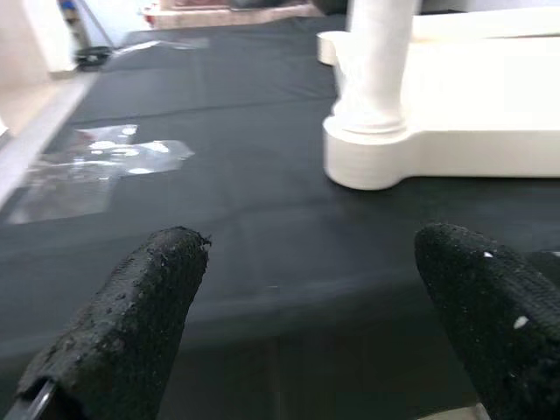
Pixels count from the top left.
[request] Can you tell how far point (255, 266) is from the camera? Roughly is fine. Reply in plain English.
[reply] The image puts point (255, 266) at a depth of 185 millimeters.
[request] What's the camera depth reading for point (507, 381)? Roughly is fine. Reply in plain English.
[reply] From where the picture was taken, point (507, 381) is about 64 millimeters away.
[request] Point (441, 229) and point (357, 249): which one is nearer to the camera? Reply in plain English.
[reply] Between point (441, 229) and point (357, 249), the one more in the foreground is point (441, 229).
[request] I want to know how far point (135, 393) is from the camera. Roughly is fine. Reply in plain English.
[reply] The z-distance from the camera to point (135, 393) is 62 millimeters.
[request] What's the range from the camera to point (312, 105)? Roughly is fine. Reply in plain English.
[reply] Measured from the camera, point (312, 105) is 373 millimeters away.
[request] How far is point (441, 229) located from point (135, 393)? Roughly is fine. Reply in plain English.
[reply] The vector from point (441, 229) to point (135, 393) has a length of 77 millimeters.
